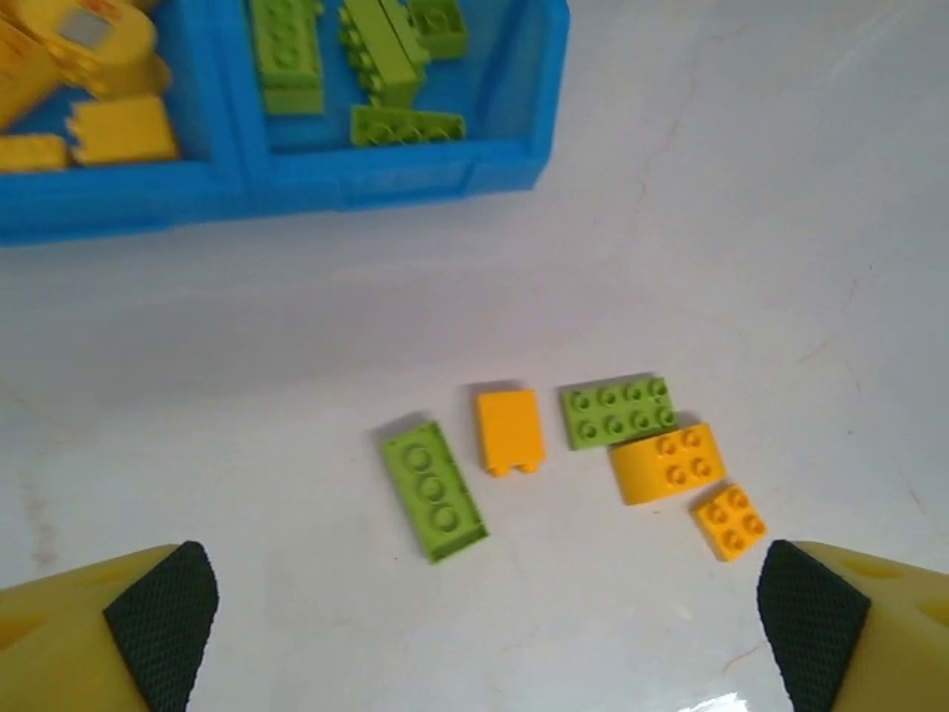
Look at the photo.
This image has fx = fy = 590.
- From the camera's view, is the claim 'the long green brick at (433, 491) is not right of the two-row green brick at (619, 411)' mistaken?
A: yes
B: no
- B: no
- Someone named the side of the long green brick at (433, 491) that the small square orange brick at (730, 519) is on and got it wrong. Which side did they name, right or left?
A: left
B: right
- A: left
- Which way should I slide the picture under the crop box to centre the curved orange brick at (668, 465), left or right?
A: left
B: right
- A: left
- Suppose the photo is turned upside down. Does the two-row green brick at (619, 411) end up nearer the top than the small square orange brick at (730, 519)?
A: yes
B: no
- B: no
- Someone who gets it wrong says the small square orange brick at (730, 519) is on which side of the gripper in the camera view, left or right?
A: right
B: left
- B: left
